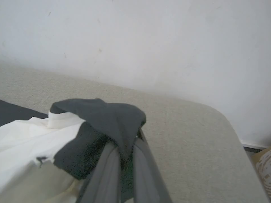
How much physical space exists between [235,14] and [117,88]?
35.9 centimetres

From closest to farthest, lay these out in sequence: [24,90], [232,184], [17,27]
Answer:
[232,184], [24,90], [17,27]

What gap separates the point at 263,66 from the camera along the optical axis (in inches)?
17.43

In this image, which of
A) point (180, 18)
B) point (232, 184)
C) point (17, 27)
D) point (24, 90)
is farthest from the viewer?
point (17, 27)

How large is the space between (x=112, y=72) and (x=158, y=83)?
176 millimetres

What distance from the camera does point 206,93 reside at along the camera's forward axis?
1.778 feet

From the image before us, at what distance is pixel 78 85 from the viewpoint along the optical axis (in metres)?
0.375

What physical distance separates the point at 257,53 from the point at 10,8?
2.437 ft

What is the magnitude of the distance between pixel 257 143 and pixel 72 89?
35.73 inches

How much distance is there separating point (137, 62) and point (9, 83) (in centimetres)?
36.3

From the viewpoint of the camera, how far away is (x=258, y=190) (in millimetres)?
286

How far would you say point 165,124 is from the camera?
34.3cm

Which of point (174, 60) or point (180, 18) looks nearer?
point (180, 18)

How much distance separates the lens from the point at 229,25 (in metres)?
0.372

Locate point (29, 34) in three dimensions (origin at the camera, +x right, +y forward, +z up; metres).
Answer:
(-0.350, 0.428, 0.220)

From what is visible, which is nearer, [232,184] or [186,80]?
[232,184]

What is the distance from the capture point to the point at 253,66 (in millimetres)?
447

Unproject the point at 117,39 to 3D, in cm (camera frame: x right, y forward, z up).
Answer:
(-5.5, 42.2, 19.0)

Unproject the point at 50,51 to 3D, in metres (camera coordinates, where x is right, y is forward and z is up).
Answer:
(-0.299, 0.467, 0.175)

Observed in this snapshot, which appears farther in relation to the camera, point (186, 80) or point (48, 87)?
point (186, 80)

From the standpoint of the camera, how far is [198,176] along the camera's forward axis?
10.61 inches

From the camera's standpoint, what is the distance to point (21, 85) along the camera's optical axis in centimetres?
32.0

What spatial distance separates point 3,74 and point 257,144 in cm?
109.4
